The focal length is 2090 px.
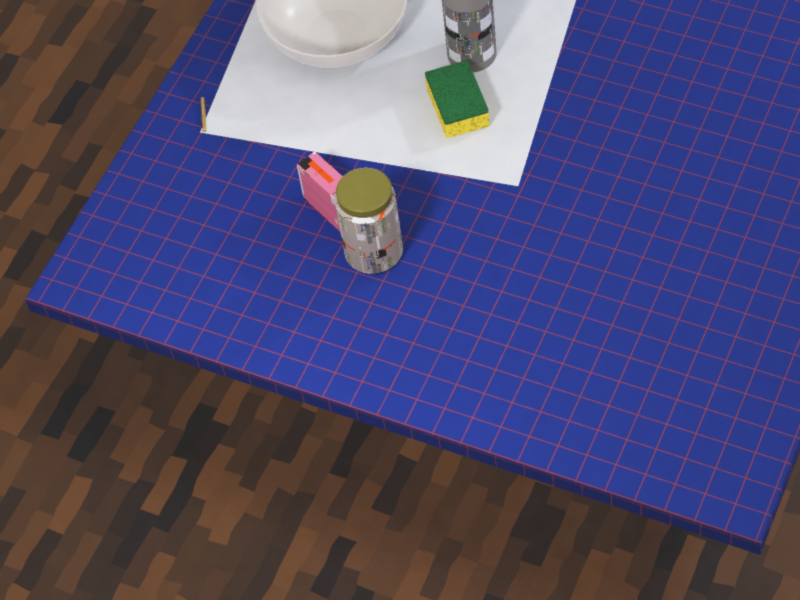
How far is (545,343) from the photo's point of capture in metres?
2.428

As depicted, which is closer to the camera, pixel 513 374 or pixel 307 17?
pixel 513 374

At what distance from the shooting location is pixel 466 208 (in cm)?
254.9

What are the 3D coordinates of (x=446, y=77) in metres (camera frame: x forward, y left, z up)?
(2.627, -0.058, 0.280)

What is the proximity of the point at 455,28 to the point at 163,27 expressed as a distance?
143.8 cm

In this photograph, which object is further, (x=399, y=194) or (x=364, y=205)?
(x=399, y=194)

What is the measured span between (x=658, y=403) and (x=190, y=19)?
184.0 cm

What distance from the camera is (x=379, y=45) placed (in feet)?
8.650

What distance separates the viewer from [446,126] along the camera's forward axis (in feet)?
8.506

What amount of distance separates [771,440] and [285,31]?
0.851m

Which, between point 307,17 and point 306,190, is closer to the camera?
point 306,190

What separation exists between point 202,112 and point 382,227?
0.364m

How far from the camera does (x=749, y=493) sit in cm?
229.3

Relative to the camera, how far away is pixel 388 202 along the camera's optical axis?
241.6cm

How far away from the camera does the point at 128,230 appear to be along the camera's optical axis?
8.449ft

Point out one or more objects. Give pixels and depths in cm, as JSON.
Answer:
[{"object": "sponge", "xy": [457, 99], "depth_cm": 260.5}]

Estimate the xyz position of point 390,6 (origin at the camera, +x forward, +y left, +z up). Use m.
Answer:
(2.716, 0.012, 0.382)

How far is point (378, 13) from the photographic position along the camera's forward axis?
272.9 cm
